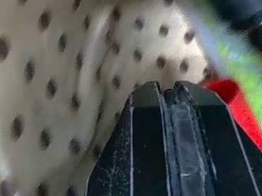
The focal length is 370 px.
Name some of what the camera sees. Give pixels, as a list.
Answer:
- short red marker [245,118]

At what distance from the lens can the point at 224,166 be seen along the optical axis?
0.07m

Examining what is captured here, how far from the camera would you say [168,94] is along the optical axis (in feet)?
0.28

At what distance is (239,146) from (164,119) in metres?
0.01

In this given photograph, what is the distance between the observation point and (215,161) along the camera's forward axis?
6.7 centimetres

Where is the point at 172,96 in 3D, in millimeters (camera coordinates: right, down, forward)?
(9, -1, 84)

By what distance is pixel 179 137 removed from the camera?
0.07 metres

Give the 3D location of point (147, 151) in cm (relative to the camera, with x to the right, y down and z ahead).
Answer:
(0.3, 1.0, 6.8)

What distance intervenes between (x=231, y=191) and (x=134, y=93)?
1.19 inches

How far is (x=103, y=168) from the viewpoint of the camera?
68 mm

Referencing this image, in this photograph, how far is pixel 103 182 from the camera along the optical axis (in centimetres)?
6.6

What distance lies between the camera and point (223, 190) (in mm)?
63

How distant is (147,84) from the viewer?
0.09 m
